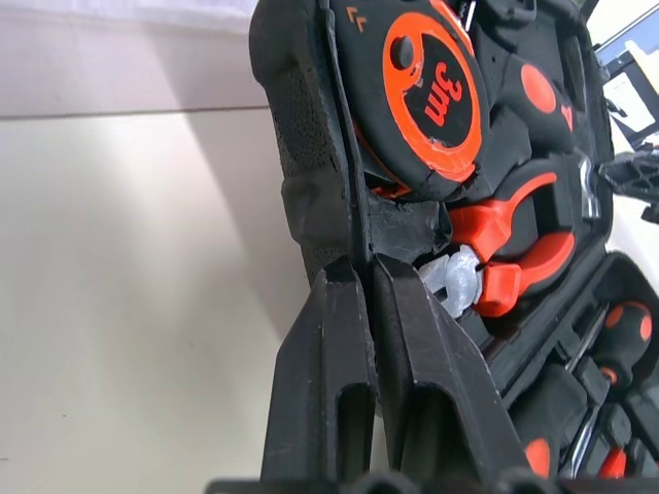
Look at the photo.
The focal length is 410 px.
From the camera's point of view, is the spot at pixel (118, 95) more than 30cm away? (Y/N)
N
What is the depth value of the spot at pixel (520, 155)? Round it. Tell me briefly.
Looks like 17cm.
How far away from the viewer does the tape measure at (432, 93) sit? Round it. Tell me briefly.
12cm from the camera.
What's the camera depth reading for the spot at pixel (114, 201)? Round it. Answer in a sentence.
It's about 14cm away.
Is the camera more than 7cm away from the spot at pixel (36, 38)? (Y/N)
Y
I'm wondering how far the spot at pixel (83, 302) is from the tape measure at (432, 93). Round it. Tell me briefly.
Just about 12cm.
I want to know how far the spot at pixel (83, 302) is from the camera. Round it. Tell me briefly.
Around 12cm.
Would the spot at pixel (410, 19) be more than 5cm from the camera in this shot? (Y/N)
Y
